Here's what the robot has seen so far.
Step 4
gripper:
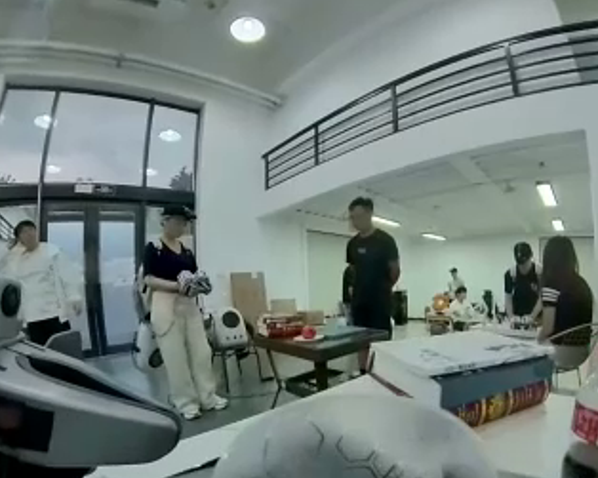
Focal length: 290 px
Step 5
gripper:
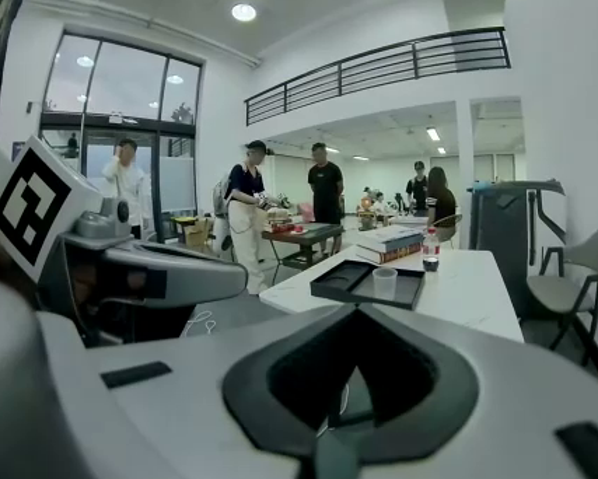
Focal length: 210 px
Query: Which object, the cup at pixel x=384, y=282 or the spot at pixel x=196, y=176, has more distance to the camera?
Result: the spot at pixel x=196, y=176
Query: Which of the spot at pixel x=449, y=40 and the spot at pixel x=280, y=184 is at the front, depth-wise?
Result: the spot at pixel x=449, y=40
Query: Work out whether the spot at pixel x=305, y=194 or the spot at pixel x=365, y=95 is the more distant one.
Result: the spot at pixel x=305, y=194
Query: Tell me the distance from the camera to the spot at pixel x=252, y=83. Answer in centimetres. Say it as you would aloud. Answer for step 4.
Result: six hundred centimetres
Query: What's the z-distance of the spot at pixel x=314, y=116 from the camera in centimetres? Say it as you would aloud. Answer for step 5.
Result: three hundred ninety-four centimetres
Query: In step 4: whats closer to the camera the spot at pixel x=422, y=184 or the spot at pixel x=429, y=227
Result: the spot at pixel x=422, y=184
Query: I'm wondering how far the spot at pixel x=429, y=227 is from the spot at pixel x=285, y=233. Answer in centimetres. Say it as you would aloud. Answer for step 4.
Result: three hundred thirteen centimetres
